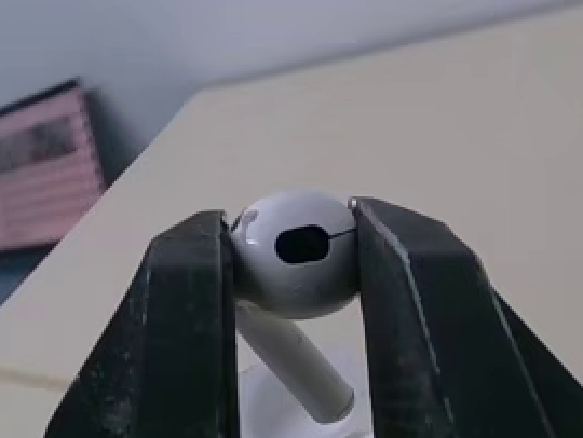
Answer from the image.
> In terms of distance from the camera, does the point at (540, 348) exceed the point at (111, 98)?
No
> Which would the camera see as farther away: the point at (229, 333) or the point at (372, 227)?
The point at (372, 227) is further away.
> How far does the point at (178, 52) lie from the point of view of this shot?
I'd say 0.849m.
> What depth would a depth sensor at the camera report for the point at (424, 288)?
Around 0.078m.
